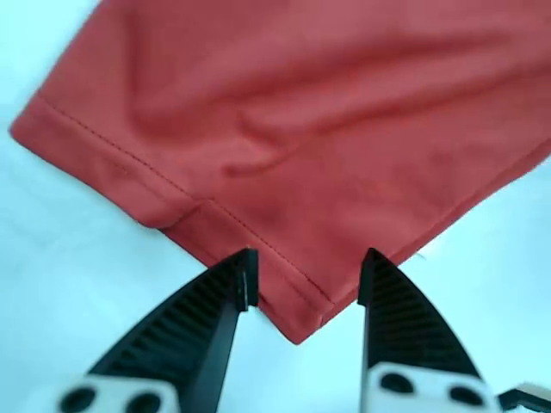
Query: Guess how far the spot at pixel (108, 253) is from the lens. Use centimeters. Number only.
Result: 17.5
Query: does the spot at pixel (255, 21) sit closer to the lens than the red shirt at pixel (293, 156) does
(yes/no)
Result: yes
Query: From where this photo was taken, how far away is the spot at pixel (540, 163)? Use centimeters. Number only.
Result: 16.1
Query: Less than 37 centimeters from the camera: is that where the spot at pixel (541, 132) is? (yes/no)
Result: yes
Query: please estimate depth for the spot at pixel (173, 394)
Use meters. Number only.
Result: 0.073
